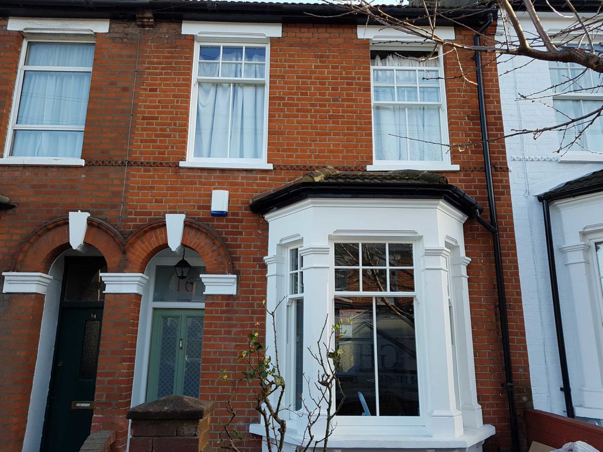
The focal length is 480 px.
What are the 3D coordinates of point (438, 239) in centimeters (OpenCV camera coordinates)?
(157, 15, 546)

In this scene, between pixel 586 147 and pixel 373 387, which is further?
pixel 586 147

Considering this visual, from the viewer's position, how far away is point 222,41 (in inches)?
278

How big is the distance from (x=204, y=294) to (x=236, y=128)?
7.97 ft

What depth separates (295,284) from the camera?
19.0ft

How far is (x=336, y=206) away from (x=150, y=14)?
4028mm

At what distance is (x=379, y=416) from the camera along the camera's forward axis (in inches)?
202

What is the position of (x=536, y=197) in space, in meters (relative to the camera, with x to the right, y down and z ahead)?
(3.14, -0.38, 6.39)

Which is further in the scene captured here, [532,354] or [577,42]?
[577,42]

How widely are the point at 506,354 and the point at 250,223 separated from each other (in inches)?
140

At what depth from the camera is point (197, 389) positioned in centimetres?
665

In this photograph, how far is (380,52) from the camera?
7148 millimetres

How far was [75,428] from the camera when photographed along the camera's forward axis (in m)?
6.51

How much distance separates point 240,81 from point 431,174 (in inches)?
125

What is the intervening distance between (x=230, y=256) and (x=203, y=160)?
1.47 meters

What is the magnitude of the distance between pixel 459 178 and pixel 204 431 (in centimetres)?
467

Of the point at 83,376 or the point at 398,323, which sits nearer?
the point at 398,323

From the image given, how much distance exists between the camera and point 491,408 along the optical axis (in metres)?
5.71

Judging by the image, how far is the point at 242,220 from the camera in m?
6.23

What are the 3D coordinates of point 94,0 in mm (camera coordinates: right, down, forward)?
(-2906, -3164, 6699)

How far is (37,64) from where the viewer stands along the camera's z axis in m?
7.03
